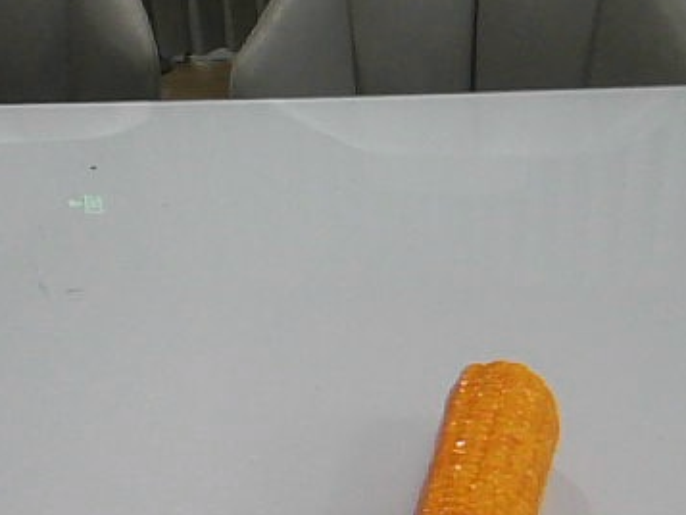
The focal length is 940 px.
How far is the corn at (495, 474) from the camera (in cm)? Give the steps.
Physical size ≈ 4.3 cm
Endpoints: (433, 456), (546, 489)
Apparent size = √((546 − 433)² + (489 − 456)²) = 118 px
Depth = focal length × physical size ÷ apparent size = 940 × 4.3 ÷ 118 = 34.3 cm
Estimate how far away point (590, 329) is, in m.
0.484
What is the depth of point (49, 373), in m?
0.478
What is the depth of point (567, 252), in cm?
56.1
